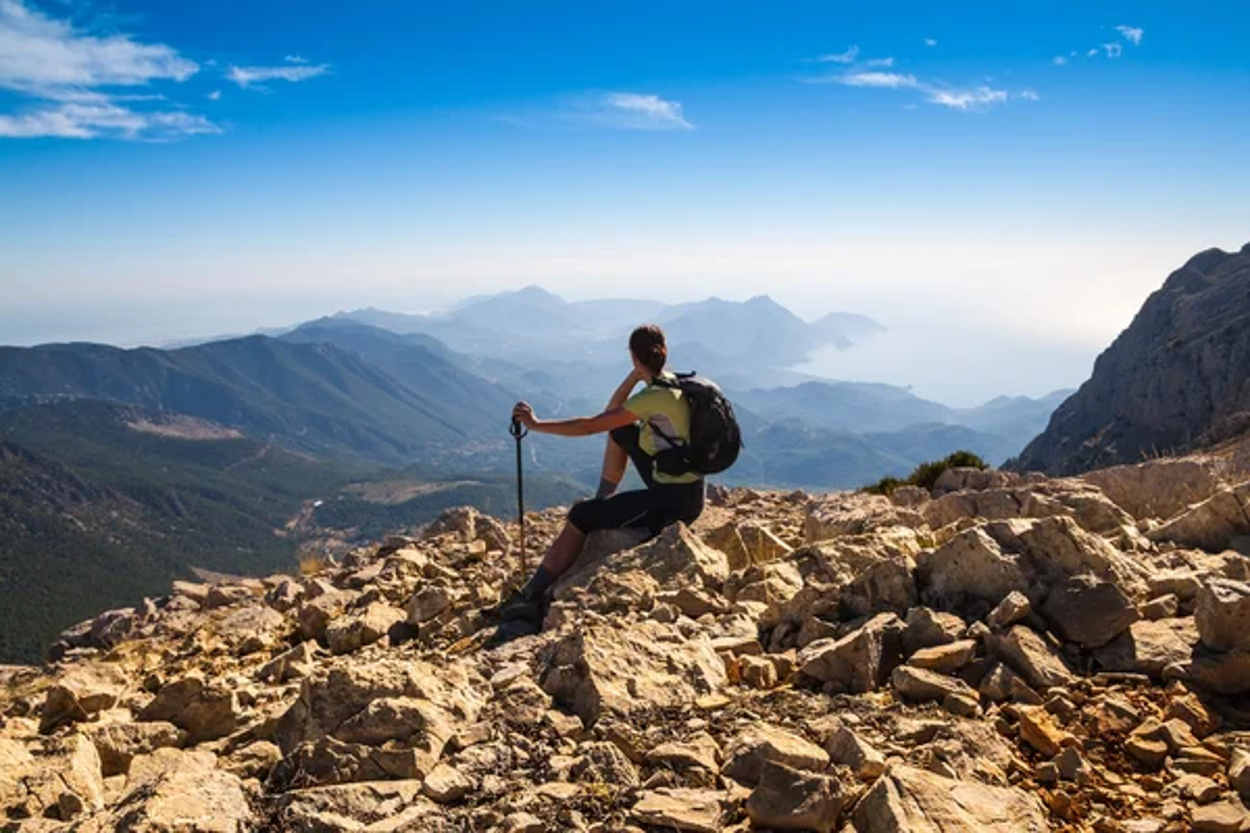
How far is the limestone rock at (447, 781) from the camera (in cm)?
434.4
